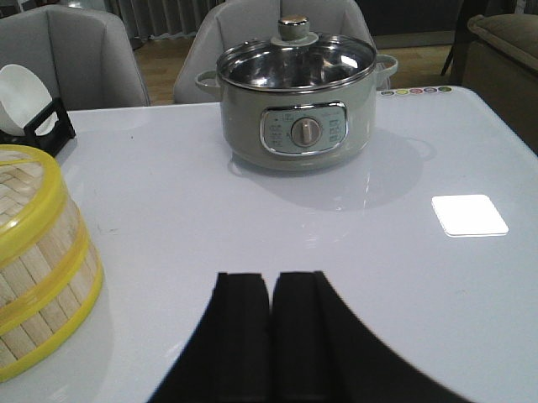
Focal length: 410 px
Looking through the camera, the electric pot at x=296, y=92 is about 53.0cm away.
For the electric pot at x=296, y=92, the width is 25.1cm.
